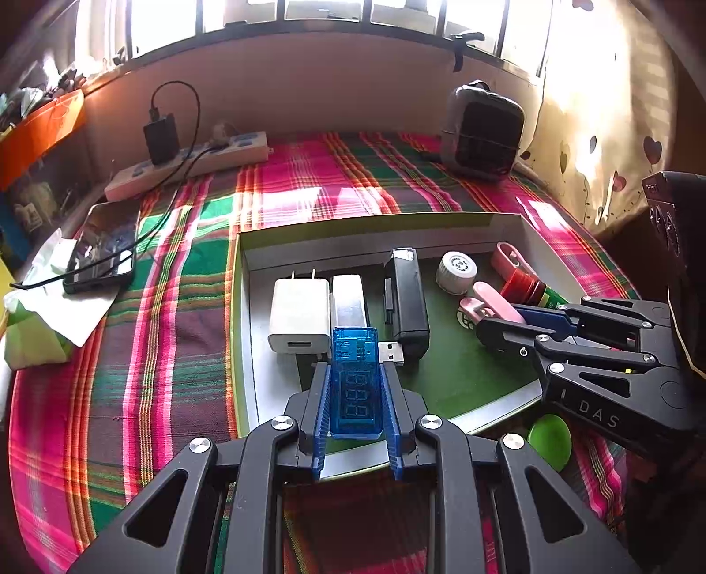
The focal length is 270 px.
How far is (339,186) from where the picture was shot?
27.5 cm

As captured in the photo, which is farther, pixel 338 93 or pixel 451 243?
pixel 338 93

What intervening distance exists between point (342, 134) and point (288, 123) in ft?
0.315

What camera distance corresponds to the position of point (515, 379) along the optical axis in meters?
0.147

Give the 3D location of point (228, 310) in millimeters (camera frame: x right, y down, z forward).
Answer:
(-81, 6, 165)

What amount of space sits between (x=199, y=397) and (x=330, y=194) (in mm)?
219

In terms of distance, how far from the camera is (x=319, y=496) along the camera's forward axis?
0.338ft

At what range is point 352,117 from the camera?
1.333 ft

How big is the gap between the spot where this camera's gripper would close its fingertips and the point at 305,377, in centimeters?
2.8

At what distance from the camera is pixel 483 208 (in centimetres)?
28.3

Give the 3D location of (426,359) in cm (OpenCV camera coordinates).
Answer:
(4.4, 3.5, 15.3)

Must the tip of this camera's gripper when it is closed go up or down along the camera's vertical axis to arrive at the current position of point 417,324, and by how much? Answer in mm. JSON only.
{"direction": "up", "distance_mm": 22}

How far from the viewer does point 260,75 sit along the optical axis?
31.1 cm

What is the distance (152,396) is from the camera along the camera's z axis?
0.123 m

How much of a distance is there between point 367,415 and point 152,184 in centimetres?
37.7

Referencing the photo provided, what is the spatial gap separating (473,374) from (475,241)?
123 mm

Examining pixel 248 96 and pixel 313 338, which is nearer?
pixel 313 338

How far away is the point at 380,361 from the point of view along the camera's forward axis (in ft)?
0.415

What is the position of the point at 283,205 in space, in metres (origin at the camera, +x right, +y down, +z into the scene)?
(-0.066, -0.091, 0.244)

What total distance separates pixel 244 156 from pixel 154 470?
0.350 m

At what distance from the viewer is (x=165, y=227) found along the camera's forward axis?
0.722 feet

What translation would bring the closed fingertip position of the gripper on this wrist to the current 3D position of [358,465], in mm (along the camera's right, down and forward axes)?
(3, 44, -17)

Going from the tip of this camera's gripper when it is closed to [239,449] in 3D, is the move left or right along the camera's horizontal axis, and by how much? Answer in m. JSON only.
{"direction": "left", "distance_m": 0.034}

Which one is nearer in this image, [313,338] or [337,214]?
[313,338]

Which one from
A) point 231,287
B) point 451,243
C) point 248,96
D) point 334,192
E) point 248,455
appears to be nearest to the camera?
point 248,455

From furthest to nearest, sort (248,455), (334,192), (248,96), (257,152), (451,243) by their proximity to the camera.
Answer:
(248,96) > (257,152) > (334,192) > (451,243) > (248,455)

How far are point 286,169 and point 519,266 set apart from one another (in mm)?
277
